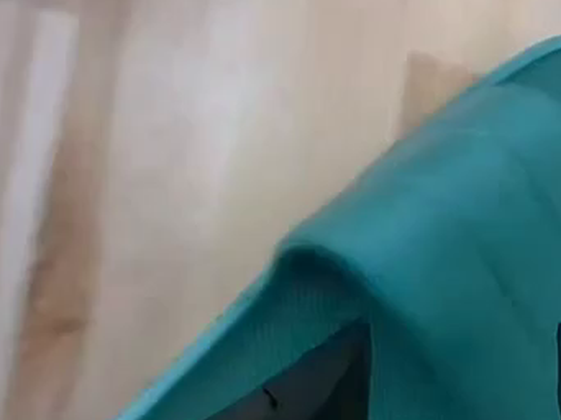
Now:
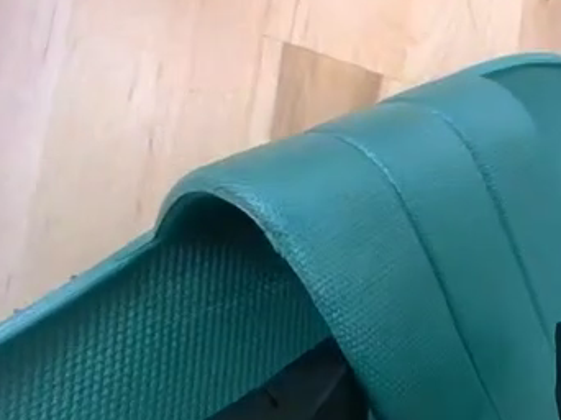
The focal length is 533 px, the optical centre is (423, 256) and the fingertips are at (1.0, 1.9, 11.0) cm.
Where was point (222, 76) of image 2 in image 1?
[362, 85]
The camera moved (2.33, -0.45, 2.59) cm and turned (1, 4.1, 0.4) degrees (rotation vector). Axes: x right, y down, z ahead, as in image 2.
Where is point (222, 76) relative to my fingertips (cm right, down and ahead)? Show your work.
In image 1: (362, 85)
Lens distortion: small
With the camera's turn undone = (362, 85) rotated by (-1, -4.1, -0.4) degrees = (322, 94)
Shift in x = 322 - 222 = 100 px
Pixels from centre = 322 - 423 = -101 px
Depth = (focal length · move right - pixels from centre · move ahead) / shift = (533 · 2.33 - (-101) · 2.59) / 100 = (1241.89 - (-261.59)) / 100 = 1503.48 / 100 = 15.0 cm
Right of the camera = (x - centre x) · depth / focal length = (222 - 423) · 15.0 / 533 = -5.7 cm
Down from the camera = (y - centre y) · depth / focal length = (76 - 256) · 15.0 / 533 = -5.1 cm
Offset = (right, down, depth) - fingertips = (-5.7, -5.1, 15.0) - (1.0, 1.9, 11.0) = (-6.7, -7.0, 4.0) cm
Is that point where the fingertips would close? no
